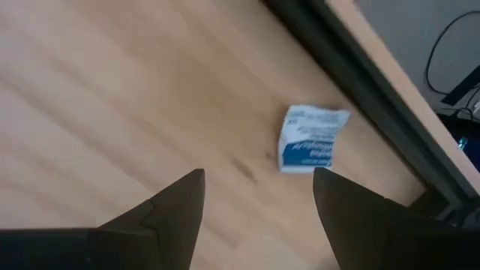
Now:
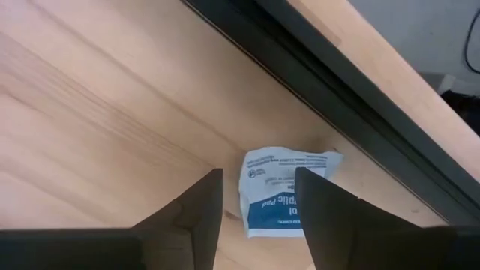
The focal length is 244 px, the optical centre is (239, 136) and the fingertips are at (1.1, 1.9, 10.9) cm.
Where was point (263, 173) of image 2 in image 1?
[296, 122]
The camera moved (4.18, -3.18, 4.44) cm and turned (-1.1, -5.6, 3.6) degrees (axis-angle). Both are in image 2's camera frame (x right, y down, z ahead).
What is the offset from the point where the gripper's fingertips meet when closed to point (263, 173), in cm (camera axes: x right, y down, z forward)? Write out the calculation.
In image 1: (296, 122)
Lens distortion: small
Corrected for the turn = (296, 122) rotated by (1.1, 5.6, -3.6) degrees = (321, 112)
Parallax in y = 112 - 173 = -61 px
Pixels from centre = 112 - 136 = -24 px
Depth = (focal length · move down - pixels from centre · move ahead) / parallax = (244 · (-3.18) - (-24) · 4.44) / (-61) = (-775.92 - (-106.56)) / (-61) = -669.36 / (-61) = 11.0 cm
Right of the camera = (x - centre x) · depth / focal length = (263 - 239) · 11.0 / 244 = 1.1 cm
Down from the camera = (y - centre y) · depth / focal length = (173 - 136) · 11.0 / 244 = 1.7 cm
Offset = (right, down, depth) - fingertips = (1.1, 1.7, 11.0) - (1.1, 1.9, 10.9) = (0.0, -0.2, 0.1) cm
Between the fingers? yes
